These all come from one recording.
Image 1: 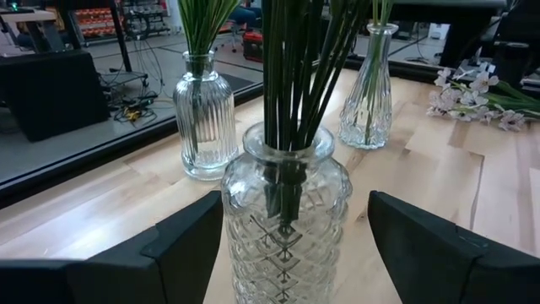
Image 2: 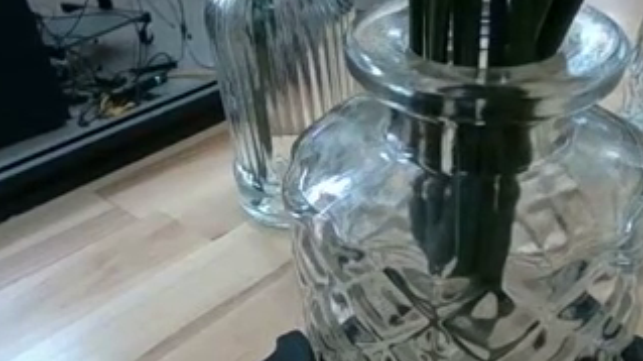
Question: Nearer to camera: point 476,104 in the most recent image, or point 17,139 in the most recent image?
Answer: Point 476,104 in the most recent image.

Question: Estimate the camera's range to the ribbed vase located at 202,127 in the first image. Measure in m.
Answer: 0.28 m.

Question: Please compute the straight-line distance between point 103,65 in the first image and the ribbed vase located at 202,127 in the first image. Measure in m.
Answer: 3.82 m.

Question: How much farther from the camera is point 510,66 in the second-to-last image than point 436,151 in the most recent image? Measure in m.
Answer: 0.43 m.

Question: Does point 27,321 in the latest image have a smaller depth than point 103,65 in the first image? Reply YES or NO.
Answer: YES.

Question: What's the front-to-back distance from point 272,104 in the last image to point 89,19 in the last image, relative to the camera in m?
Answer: 3.11 m.

